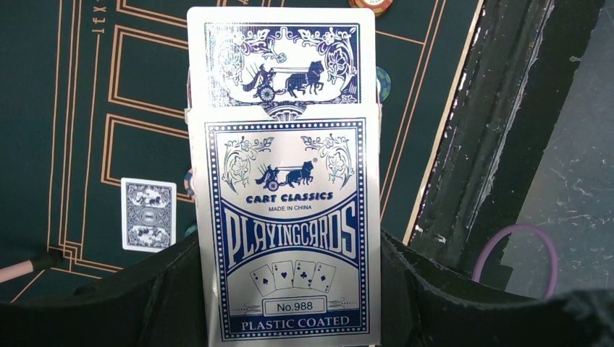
Measure the straight-line distance from pixel (374, 206) to pixel (281, 178). [meters]
Answer: 0.034 metres
Measure the straight-line distance from pixel (454, 243) to pixel (130, 152). [meters]
Answer: 0.383 metres
Measure the straight-line distance from pixel (184, 77) to pixel (46, 277). [meters]
Answer: 0.301 metres
How far from the camera would you say pixel (281, 178) is? [meters]
Answer: 0.106 metres
What depth would a depth sensor at the camera report for pixel (374, 206)? [meters]
Answer: 0.109 metres
